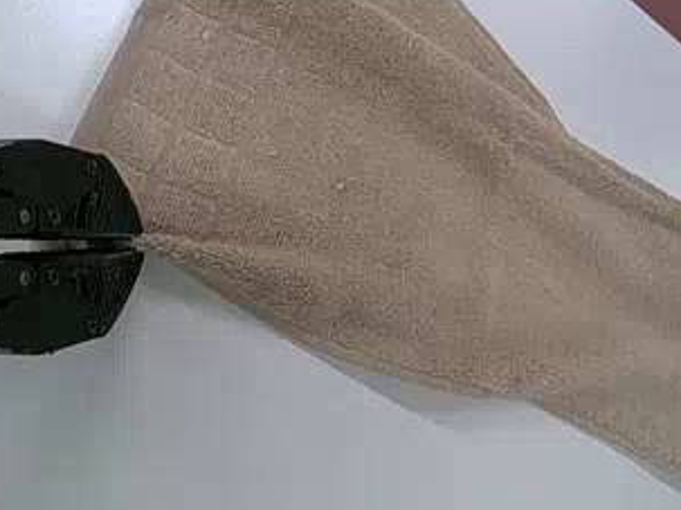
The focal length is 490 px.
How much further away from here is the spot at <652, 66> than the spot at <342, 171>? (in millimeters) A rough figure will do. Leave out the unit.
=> 155
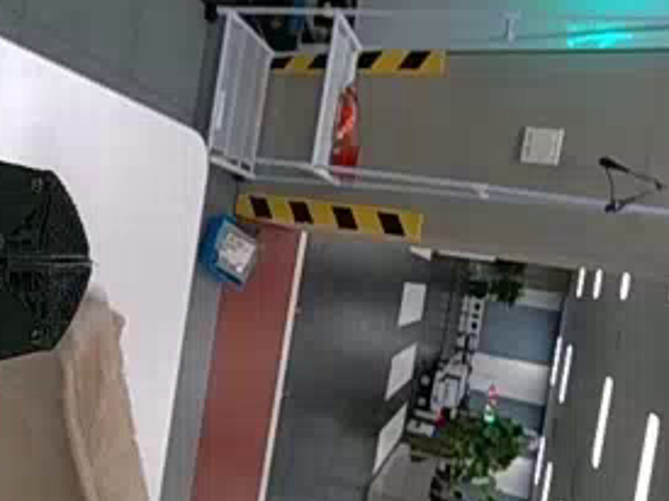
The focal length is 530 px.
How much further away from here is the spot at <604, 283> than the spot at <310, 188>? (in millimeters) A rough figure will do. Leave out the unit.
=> 7408
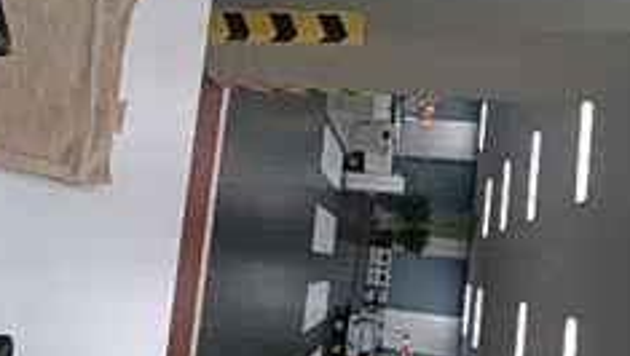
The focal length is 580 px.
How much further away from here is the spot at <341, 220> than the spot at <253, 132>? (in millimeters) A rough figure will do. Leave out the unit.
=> 5288
